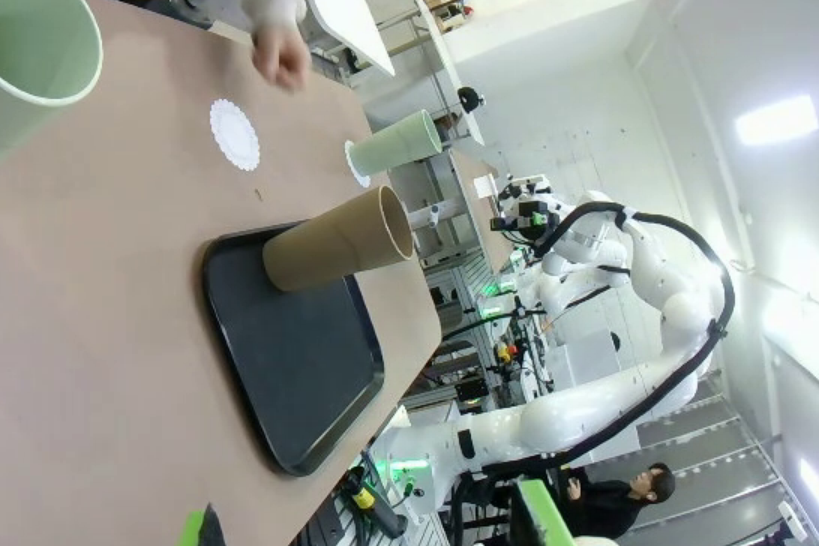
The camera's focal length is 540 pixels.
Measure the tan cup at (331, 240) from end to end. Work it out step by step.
Actual size ≈ 16.9 cm
Opposite edges: (264, 260), (407, 219)
Apparent size = √((407 - 264)² + (260 - 219)²) = 149 px
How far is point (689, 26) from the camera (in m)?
3.143
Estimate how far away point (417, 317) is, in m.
1.094
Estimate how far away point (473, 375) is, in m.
2.670
